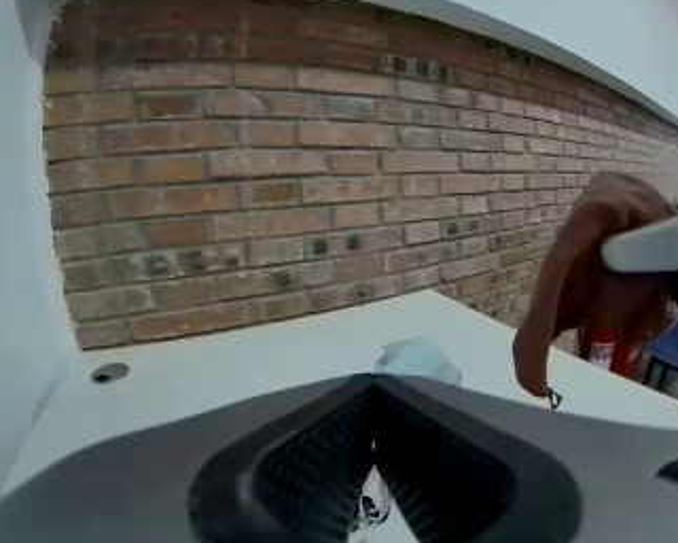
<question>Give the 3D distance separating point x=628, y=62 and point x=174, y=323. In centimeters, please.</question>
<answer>179.9 centimeters</answer>
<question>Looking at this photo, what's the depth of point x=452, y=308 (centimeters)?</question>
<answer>70.8 centimeters</answer>
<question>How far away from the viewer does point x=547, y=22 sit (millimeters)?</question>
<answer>617 millimeters</answer>
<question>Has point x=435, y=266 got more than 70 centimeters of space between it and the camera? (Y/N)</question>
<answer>Y</answer>
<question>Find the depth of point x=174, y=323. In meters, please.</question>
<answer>0.620 meters</answer>
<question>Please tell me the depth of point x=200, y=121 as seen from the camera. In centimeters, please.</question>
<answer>54.4 centimeters</answer>
